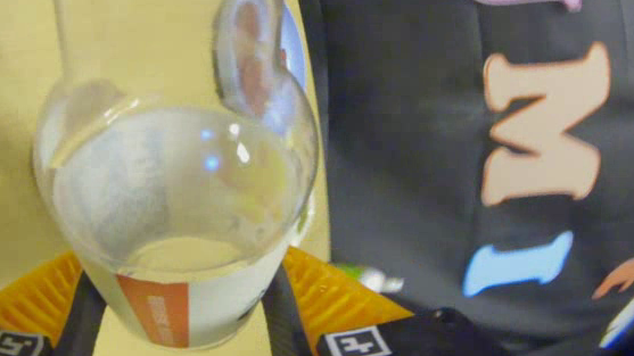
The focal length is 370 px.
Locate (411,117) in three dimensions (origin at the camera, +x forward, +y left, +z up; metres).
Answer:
(0.785, -0.209, 0.136)

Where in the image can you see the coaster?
(249, 52)

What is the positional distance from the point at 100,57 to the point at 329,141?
0.814m

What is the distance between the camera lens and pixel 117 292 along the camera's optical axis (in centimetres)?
8.8

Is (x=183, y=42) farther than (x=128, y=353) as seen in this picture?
No

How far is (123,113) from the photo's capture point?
0.059 m

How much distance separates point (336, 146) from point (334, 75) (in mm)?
183

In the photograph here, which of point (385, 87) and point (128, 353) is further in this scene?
point (385, 87)

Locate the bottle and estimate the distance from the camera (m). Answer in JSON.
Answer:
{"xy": [171, 52], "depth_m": 0.056}

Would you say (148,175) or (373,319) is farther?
(373,319)

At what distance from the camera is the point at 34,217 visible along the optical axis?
21.3 centimetres

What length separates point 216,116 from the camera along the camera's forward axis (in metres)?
0.065

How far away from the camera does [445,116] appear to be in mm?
762

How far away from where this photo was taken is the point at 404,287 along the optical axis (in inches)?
37.39

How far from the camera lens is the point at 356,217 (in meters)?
0.915

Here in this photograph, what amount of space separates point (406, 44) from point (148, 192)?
30.00 inches

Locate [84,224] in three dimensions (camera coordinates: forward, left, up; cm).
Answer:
(6.7, 4.6, -1.3)

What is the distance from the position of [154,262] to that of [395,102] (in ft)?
2.504

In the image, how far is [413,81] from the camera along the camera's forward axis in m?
0.753
